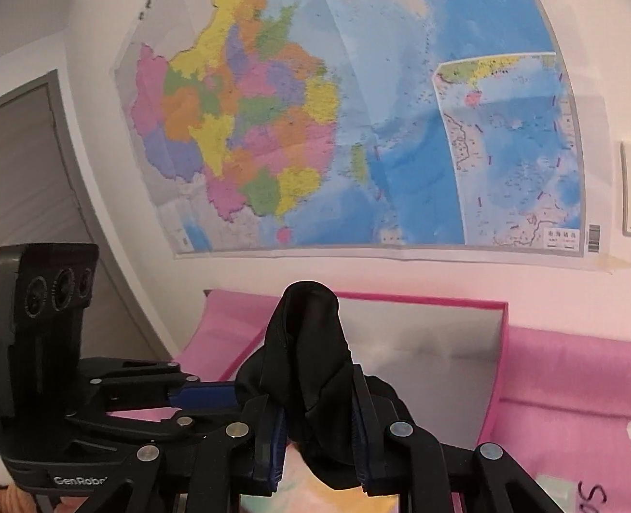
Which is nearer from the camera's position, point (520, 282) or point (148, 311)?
point (520, 282)

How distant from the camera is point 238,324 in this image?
593mm

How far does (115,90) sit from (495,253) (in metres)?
0.98

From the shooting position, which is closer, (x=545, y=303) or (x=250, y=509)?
(x=250, y=509)

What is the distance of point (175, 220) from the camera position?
700 mm

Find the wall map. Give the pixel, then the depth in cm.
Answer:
(317, 126), 33.2 cm

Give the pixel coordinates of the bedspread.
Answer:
(607, 392)

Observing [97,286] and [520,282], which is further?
[97,286]

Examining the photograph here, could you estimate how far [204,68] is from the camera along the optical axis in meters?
0.39

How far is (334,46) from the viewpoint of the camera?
0.870 ft

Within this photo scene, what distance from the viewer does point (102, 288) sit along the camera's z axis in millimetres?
1185

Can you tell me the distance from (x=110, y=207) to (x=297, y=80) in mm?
1243

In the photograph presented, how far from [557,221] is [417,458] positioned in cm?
26.6

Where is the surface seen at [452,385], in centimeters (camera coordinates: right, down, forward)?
(15.6, 14.1, 28.8)

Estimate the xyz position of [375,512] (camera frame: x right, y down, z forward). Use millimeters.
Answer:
(45, 189, 157)

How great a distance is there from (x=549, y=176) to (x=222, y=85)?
440 mm

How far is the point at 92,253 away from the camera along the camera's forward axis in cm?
13.2

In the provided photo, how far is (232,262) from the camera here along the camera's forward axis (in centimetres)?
60.6

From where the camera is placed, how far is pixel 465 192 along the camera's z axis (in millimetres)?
263
